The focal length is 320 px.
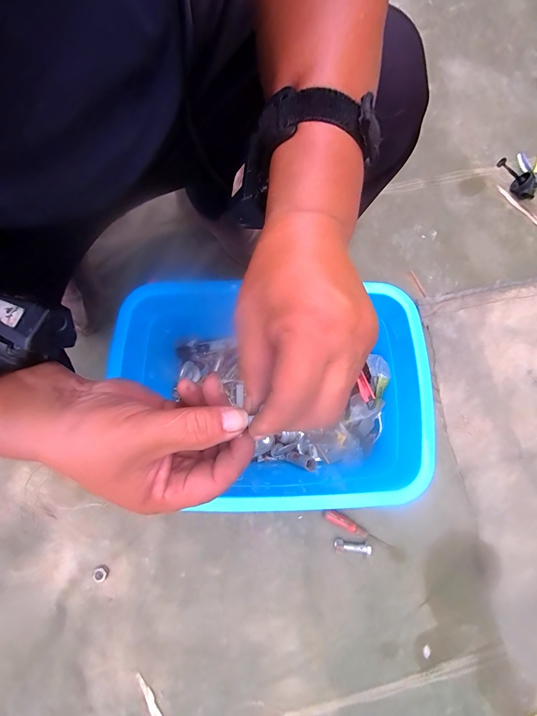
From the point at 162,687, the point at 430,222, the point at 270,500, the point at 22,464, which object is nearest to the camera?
the point at 270,500

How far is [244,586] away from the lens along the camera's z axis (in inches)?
20.49

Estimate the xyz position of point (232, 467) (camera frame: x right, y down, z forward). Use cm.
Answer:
(-2.3, 7.0, 20.1)

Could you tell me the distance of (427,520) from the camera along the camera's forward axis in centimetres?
55.3

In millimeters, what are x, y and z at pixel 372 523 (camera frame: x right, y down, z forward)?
(184, 293, 559)

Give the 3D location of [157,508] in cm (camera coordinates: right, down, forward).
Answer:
(-6.9, 9.3, 19.5)

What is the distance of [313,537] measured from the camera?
0.552 m

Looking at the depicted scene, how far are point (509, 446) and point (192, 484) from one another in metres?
0.641

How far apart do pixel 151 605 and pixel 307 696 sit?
280 mm

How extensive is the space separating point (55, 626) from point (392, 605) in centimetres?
54.6

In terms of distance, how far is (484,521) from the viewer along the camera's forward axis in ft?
1.814

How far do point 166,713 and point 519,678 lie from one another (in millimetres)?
556

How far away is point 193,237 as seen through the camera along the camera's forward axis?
660 mm

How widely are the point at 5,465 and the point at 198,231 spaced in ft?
1.844

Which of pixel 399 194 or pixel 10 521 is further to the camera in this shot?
pixel 399 194

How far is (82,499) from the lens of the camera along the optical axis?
55.8 centimetres

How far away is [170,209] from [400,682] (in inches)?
36.59

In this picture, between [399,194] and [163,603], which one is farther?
[399,194]

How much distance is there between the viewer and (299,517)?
1.835 feet

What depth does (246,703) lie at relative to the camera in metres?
0.486

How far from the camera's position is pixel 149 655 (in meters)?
0.507

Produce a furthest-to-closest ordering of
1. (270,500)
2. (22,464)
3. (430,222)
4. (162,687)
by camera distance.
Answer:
(430,222) > (22,464) > (162,687) > (270,500)

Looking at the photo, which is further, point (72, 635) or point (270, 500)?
point (72, 635)
